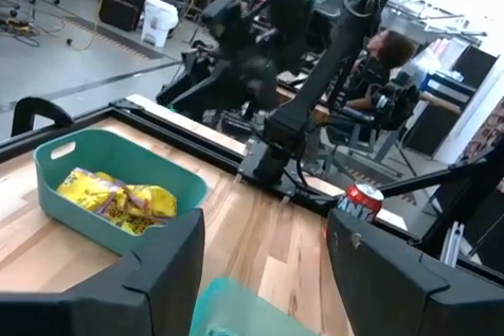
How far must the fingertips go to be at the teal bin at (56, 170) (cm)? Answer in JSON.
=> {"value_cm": 44}
